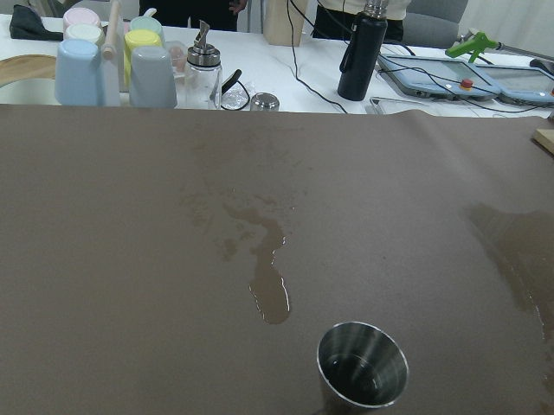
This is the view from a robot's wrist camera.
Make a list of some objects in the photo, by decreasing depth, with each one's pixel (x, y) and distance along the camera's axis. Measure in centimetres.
black cloth: [25, 23], 95.7 cm
black thermos bottle: [357, 64], 91.9 cm
stainless steel cup: [260, 101], 77.8 cm
white bowl: [36, 91], 67.2 cm
pink cup: [73, 15], 65.4 cm
yellow cup: [134, 38], 63.4 cm
glass sugar dispenser: [202, 68], 62.7 cm
stainless steel cup: [362, 368], 22.7 cm

